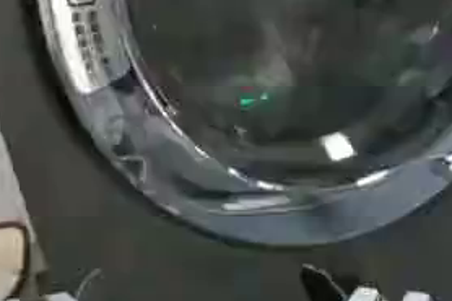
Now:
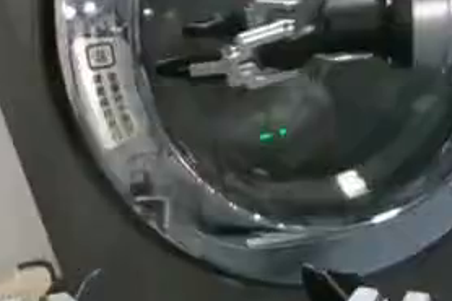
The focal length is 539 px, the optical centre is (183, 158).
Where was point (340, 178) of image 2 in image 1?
[324, 140]
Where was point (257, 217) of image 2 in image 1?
[241, 176]
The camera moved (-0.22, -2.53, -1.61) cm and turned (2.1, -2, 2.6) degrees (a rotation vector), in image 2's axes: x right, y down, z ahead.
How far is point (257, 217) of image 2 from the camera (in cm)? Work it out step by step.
Match in image 1: (241, 176)
Lens distortion: small
Without the rotation = (241, 176) rotated by (-2.1, 2, -2.6) degrees = (261, 193)
Shift in y = 193 - 217 = -24 px
Pixels from centre = 193 - 158 = 35 px
Depth = (focal length · move down - pixels from centre · move ahead) / shift = (539 · (-2.53) - 35 · (-1.61)) / (-24) = (-1363.67 - (-56.35)) / (-24) = -1307.32 / (-24) = 54.5 cm
